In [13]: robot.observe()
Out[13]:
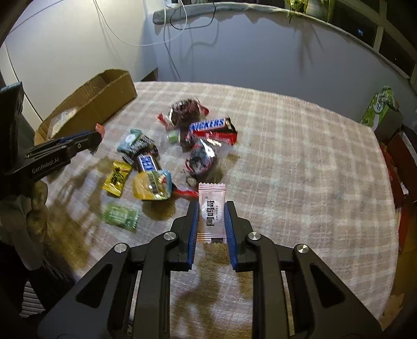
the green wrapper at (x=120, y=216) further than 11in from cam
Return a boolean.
false
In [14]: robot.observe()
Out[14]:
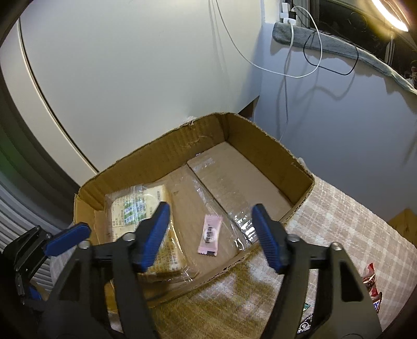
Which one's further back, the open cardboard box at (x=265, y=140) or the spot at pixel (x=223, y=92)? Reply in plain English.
Between the spot at pixel (x=223, y=92) and the open cardboard box at (x=265, y=140), the one that lies farther from the camera is the spot at pixel (x=223, y=92).
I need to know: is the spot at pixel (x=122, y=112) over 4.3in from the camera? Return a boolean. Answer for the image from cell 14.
true
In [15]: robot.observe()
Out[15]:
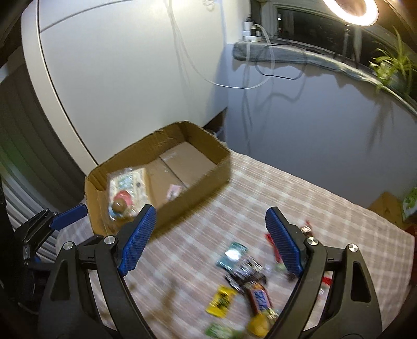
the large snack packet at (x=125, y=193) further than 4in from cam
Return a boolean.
true
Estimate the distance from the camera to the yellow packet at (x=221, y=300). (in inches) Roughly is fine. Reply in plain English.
The yellow packet at (x=221, y=300) sits 6in from the camera.
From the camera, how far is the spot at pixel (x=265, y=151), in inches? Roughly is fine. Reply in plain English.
In this image, the depth of the spot at pixel (x=265, y=151) is roughly 32in.
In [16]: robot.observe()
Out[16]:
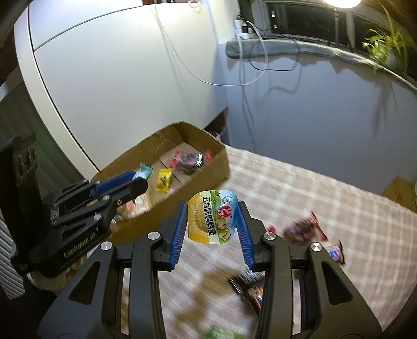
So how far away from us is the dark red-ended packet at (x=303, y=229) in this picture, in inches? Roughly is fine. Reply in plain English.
The z-distance from the camera to the dark red-ended packet at (x=303, y=229) is 7in.
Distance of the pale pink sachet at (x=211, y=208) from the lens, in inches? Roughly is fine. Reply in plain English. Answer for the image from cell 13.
The pale pink sachet at (x=211, y=208) is at a depth of 5in.
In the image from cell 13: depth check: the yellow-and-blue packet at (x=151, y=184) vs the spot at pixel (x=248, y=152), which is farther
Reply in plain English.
Between the yellow-and-blue packet at (x=151, y=184) and the spot at pixel (x=248, y=152), the more distant from the lens is the spot at pixel (x=248, y=152).
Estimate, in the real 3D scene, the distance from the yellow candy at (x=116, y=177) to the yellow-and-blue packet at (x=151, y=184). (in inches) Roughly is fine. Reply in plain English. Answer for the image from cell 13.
Between the yellow candy at (x=116, y=177) and the yellow-and-blue packet at (x=151, y=184), the distance is 3in.
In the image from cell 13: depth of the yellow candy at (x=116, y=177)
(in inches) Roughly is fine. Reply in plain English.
From where the picture was taken, the yellow candy at (x=116, y=177) is about 7in away.
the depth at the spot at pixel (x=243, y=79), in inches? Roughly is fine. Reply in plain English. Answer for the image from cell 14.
The distance between the lens and the spot at pixel (x=243, y=79) is 18in.
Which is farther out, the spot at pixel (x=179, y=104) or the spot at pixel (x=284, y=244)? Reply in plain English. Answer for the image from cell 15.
Seen from the camera, of the spot at pixel (x=179, y=104) and the spot at pixel (x=284, y=244) the further one is the spot at pixel (x=179, y=104).
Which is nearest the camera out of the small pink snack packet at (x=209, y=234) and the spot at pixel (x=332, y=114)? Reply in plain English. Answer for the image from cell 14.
Comparing the small pink snack packet at (x=209, y=234) with the spot at pixel (x=332, y=114), the nearer to the camera is the small pink snack packet at (x=209, y=234).
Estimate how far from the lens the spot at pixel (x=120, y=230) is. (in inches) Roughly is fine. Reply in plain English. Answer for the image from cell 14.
The camera is separated from the spot at pixel (x=120, y=230) by 6in.
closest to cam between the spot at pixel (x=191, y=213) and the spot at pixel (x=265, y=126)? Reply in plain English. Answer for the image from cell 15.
Comparing the spot at pixel (x=191, y=213) and the spot at pixel (x=265, y=126), the smaller distance from the camera belongs to the spot at pixel (x=191, y=213).
